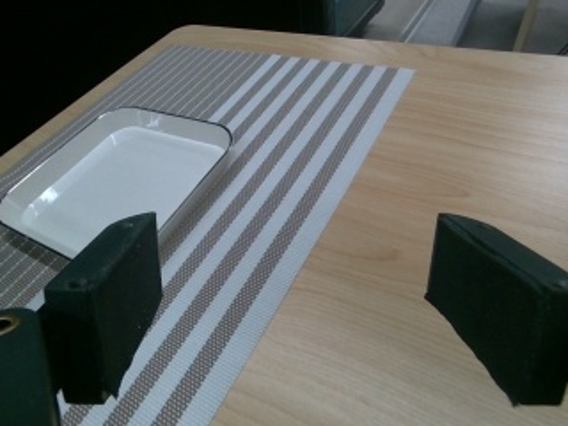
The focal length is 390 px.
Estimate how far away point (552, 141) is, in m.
0.261
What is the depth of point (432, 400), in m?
0.172
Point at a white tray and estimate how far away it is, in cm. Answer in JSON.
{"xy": [141, 164], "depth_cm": 32.4}
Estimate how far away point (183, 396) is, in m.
0.192
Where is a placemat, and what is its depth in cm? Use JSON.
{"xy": [302, 107], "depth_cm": 33.8}
